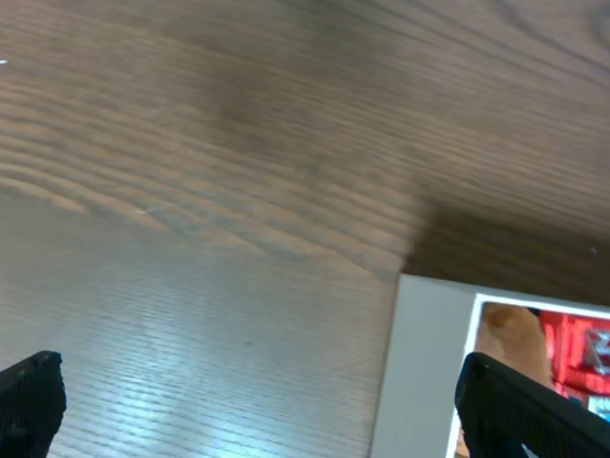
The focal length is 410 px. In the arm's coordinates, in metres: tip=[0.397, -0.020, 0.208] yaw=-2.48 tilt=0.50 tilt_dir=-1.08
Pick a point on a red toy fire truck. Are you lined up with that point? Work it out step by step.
Red toy fire truck: pixel (591, 344)
Going straight down, the gripper lands at: (225, 284)
Gap right in the picture ~ 0.240 m
Gap up in the picture ~ -0.032 m
Picture right, in the arm's axes = (cos(yaw), sin(yaw)) = (cos(-2.48), sin(-2.48)) = (-0.789, -0.614)
Picture up, in the arm's axes = (-sin(yaw), cos(yaw)) = (0.614, -0.789)
Move = gap right * picture right + gap up * picture up = 0.240 * (-0.789, -0.614) + (-0.032) * (0.614, -0.789) = (-0.209, -0.122) m
Goal = tip + move = (0.397, -0.020) + (-0.209, -0.122) = (0.188, -0.142) m
Length of the move = sqrt((-0.209)**2 + (-0.122)**2) = 0.242 m
Lined up (within 0.02 m)? 0.242 >= 0.02, so no
